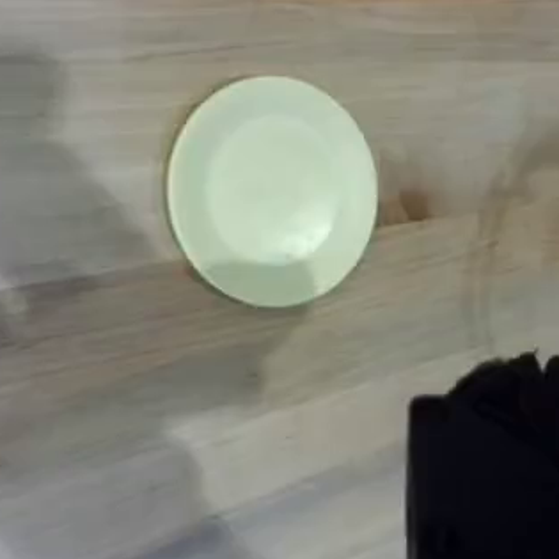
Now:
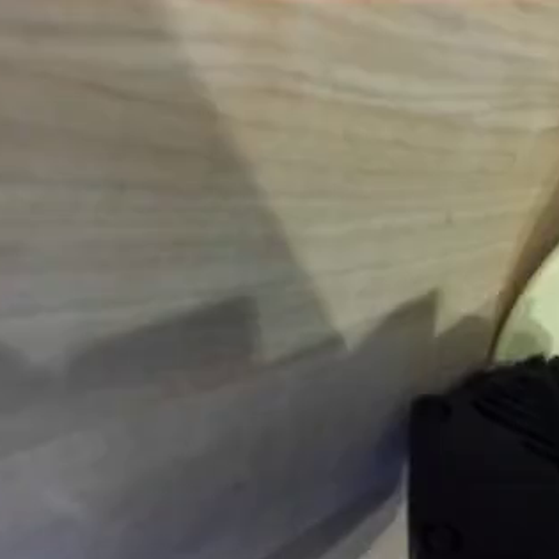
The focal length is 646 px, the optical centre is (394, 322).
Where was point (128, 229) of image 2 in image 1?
out of view
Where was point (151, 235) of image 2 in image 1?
out of view
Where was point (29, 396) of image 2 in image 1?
out of view
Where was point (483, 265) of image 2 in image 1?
[106, 143]
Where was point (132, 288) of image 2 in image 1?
out of view
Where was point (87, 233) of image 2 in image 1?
out of view
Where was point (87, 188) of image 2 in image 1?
out of view
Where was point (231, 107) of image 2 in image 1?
out of view
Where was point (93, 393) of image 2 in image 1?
out of view
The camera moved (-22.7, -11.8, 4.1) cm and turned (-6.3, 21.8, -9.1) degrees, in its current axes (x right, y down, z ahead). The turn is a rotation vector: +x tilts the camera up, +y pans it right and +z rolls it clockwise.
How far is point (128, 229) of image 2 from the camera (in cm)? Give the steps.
In image 1: out of view, so can't triangulate
Depth by eye ≈ 8.1 cm
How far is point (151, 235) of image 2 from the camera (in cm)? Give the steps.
In image 1: out of view, so can't triangulate
Depth by eye ≈ 8.4 cm
